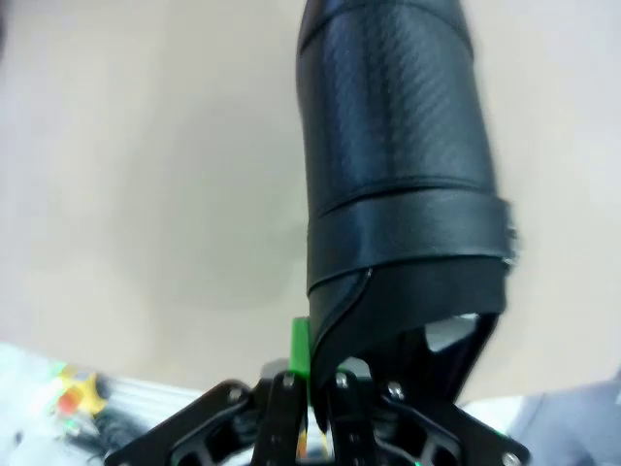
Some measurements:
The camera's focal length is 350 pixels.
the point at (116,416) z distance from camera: 0.562 m
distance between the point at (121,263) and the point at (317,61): 0.282 m
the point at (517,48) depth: 0.217 m
